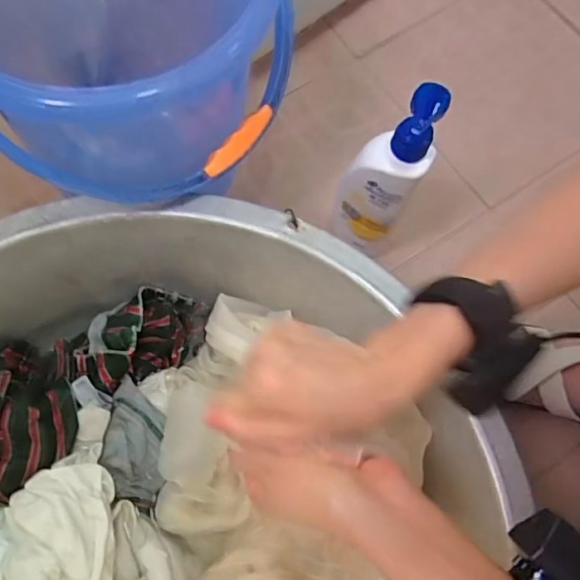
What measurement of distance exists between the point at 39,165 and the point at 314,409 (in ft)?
1.03

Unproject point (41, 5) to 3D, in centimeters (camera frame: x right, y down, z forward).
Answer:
(-31.3, -34.7, 64.8)

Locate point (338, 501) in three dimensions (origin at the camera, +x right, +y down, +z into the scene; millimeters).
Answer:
(26, 118, 263)

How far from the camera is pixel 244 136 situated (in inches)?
19.31

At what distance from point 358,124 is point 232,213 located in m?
0.33

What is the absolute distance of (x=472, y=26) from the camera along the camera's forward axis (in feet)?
2.67

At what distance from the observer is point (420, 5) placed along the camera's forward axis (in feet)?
2.69

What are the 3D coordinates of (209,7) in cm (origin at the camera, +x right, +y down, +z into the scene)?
(-10.3, -33.6, 64.9)

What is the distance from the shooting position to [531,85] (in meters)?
0.77

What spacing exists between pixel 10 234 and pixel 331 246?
30.3 cm

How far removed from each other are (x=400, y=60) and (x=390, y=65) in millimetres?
16

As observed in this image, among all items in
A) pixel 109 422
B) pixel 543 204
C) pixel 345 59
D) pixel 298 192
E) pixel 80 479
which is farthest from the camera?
pixel 345 59

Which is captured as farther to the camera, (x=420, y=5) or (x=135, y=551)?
(x=420, y=5)

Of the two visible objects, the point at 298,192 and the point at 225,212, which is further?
the point at 298,192

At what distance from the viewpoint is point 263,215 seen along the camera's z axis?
0.49 metres

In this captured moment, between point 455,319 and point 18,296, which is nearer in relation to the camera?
point 455,319

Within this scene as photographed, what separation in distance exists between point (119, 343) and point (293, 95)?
1.434ft

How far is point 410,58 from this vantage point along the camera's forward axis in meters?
0.78

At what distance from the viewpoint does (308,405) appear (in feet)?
0.94

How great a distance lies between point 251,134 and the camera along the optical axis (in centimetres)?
49.6

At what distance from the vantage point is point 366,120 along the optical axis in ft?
2.43

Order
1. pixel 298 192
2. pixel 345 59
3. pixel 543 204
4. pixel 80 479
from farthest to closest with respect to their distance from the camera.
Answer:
pixel 345 59 > pixel 298 192 > pixel 80 479 > pixel 543 204

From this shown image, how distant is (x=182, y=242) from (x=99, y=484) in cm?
25.0
